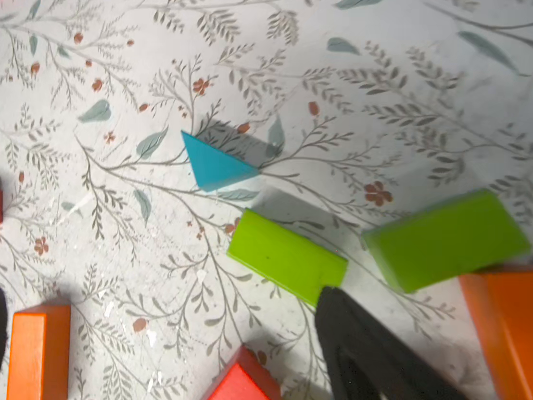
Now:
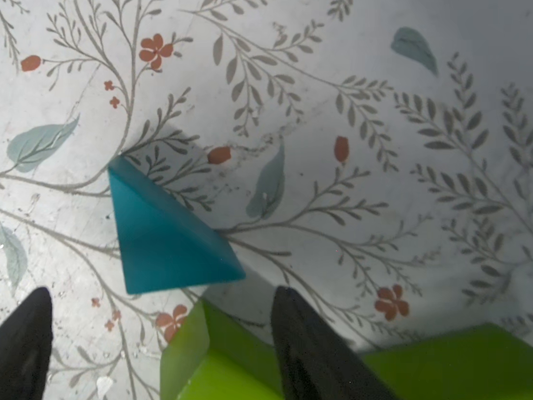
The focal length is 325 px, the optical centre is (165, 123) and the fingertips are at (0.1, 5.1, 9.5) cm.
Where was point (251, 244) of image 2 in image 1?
[273, 173]
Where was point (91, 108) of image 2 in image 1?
[173, 121]
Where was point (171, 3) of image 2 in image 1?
[204, 63]
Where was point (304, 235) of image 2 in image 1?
[304, 161]
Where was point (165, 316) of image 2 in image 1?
[230, 226]
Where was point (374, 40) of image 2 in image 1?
[316, 49]
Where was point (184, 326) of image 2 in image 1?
[241, 227]
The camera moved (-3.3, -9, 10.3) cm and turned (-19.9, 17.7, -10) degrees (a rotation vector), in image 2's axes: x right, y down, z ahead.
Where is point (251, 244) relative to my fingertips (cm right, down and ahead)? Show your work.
Match in image 1: (273, 173)
Lens distortion: small
With the camera's turn undone = (273, 173) rotated by (19.9, -17.7, 10) degrees = (168, 68)
Shift in y = 68 - 244 = -176 px
Pixels from centre = 68 - 123 = -55 px
Depth = (focal length · move down - pixels from centre · move ahead) / shift = (325 · (-9) - (-55) · 10.3) / (-176) = (-2925 - (-566.5)) / (-176) = -2358.5 / (-176) = 13.4 cm
Right of the camera ≈ 3.6 cm
Down from the camera ≈ 4.7 cm
From the fingertips = (right, down, depth) - fingertips = (3.6, 4.7, 13.4) - (0.1, 5.1, 9.5) = (3.5, -0.4, 3.9) cm
Between the fingers? no
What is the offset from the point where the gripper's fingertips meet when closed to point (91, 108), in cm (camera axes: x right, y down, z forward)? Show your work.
Match in image 1: (173, 121)
Lens distortion: small
With the camera's turn undone = (173, 121) rotated by (19.9, -17.7, 10) degrees = (78, -8)
Shift in y = -8 - 108 = -116 px
Pixels from centre = -8 - 123 = -131 px
Depth = (focal length · move down - pixels from centre · move ahead) / shift = (325 · (-9) - (-131) · 10.3) / (-116) = (-2925 - (-1349.3)) / (-116) = -1575.7 / (-116) = 13.6 cm
Right of the camera = (x - centre x) · depth / focal length = (91 - 165) · 13.6 / 325 = -3.1 cm
Down from the camera = (y - centre y) · depth / focal length = (108 - 123) · 13.6 / 325 = -0.6 cm
From the fingertips = (right, down, depth) - fingertips = (-3.1, -0.6, 13.6) - (0.1, 5.1, 9.5) = (-3.2, -5.7, 4.1) cm
Between the fingers? no
